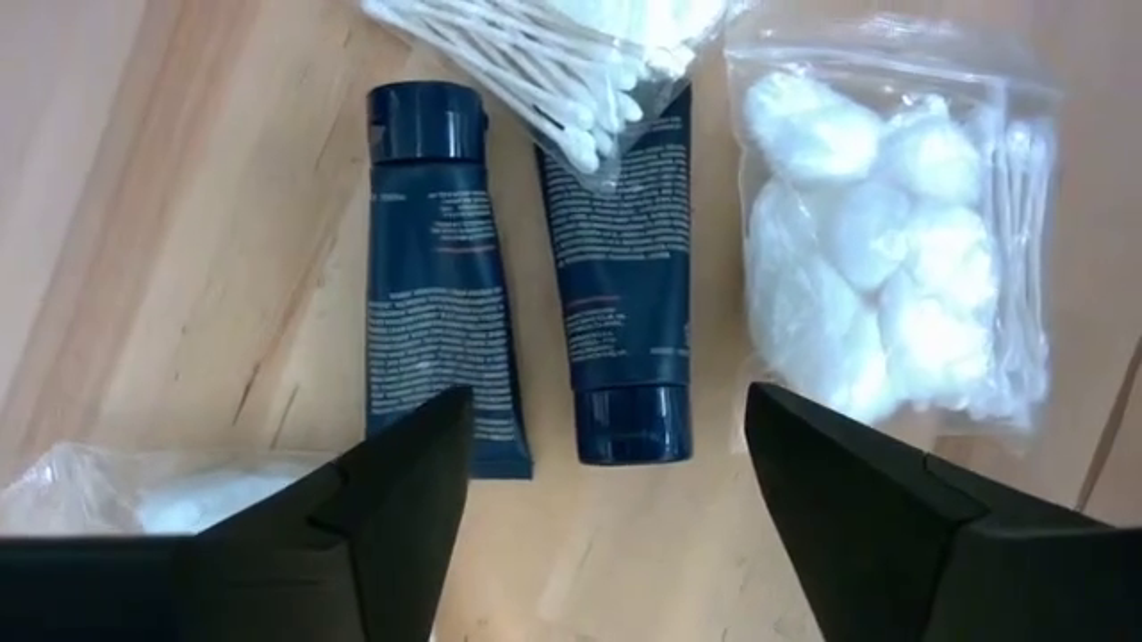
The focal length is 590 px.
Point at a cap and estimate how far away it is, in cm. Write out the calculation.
Position in the image: (425, 115)
Edges: (370, 123), (486, 121)
Span in pixels = sqrt((486 - 370)^2 + (123 - 121)^2) = 116 px
Physical span ≈ 2.7 cm
Distance = focal length * physical span / span in pixels = 590 * 2.7 / 116 = 13.7 cm
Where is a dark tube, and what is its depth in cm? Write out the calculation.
Position in the image: (438, 341)
Edges: (368, 292), (502, 275)
Span in pixels = sqrt((502 - 368)^2 + (292 - 275)^2) = 135 px
Physical span ≈ 3.3 cm
Distance = focal length * physical span / span in pixels = 590 * 3.3 / 135 = 14.4 cm
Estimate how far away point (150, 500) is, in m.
0.141
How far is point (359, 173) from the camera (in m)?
0.160
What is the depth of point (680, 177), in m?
0.148
